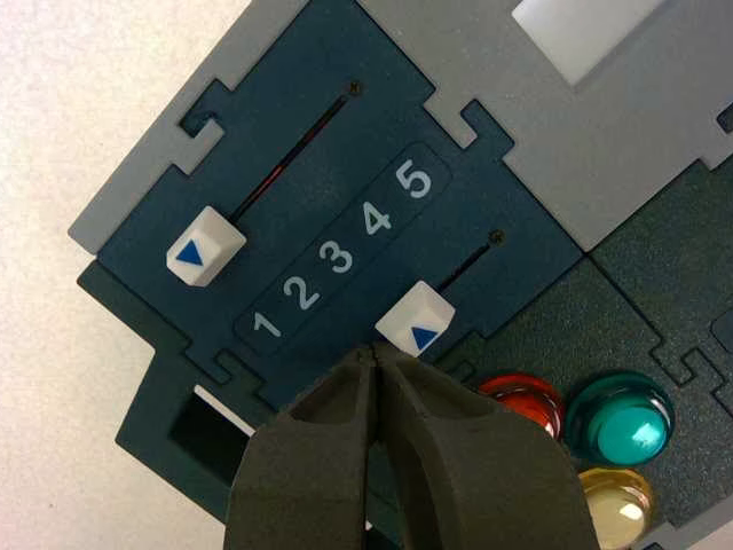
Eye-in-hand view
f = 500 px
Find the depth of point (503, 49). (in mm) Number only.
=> 126
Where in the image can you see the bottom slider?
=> (415, 320)
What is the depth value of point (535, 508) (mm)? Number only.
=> 70
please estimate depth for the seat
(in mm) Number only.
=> can't see any seat
